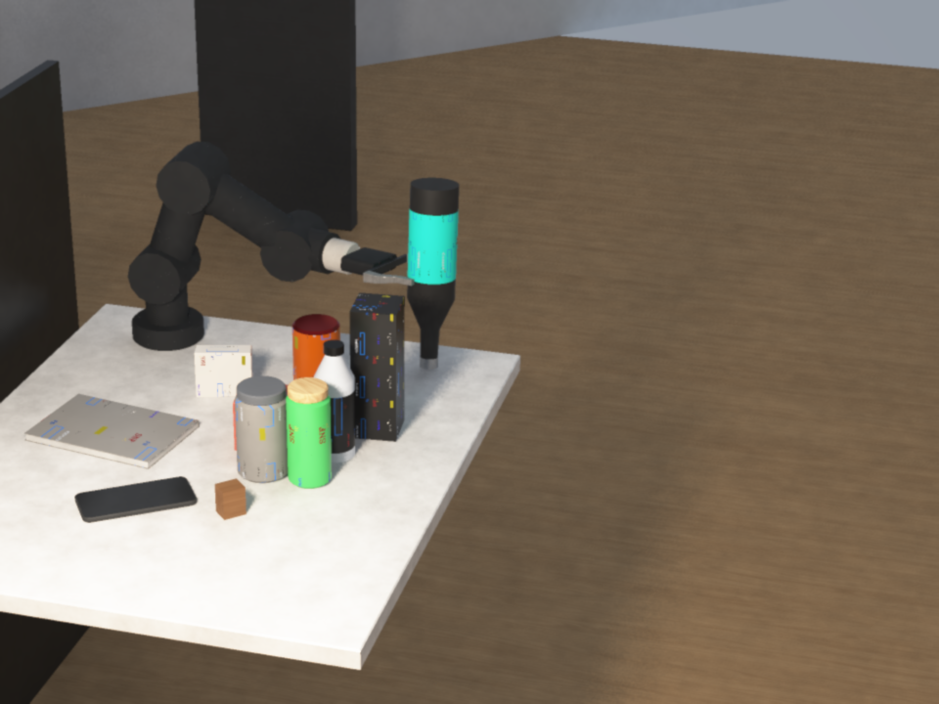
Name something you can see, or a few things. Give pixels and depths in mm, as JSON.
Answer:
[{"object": "box", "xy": [221, 369], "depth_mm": 2968}, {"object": "bottle", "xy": [339, 400], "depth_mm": 2762}]

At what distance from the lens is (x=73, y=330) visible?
3329mm

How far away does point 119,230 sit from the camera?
5330mm

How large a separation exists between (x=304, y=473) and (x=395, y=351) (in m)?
0.23

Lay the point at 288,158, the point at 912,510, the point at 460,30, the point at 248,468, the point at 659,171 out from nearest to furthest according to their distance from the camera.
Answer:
the point at 248,468 → the point at 912,510 → the point at 288,158 → the point at 659,171 → the point at 460,30

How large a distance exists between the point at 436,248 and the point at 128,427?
21.34 inches

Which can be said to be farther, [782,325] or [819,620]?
[782,325]

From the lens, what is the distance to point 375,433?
286.4 centimetres

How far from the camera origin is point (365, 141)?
6.04 meters

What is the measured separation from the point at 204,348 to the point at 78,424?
0.23 meters

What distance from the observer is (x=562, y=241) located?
531.5 centimetres

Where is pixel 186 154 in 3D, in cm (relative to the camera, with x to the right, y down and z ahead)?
(-44.3, -30.9, 301.9)

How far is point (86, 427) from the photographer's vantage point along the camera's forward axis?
286.4cm

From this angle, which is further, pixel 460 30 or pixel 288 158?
pixel 460 30

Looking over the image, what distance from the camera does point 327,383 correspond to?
275.2 centimetres

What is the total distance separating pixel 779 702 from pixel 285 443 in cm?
114.1

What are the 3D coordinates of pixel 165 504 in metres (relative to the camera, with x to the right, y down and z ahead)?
(-0.421, 0.211, 2.671)

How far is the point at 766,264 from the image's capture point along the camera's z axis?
5.19m
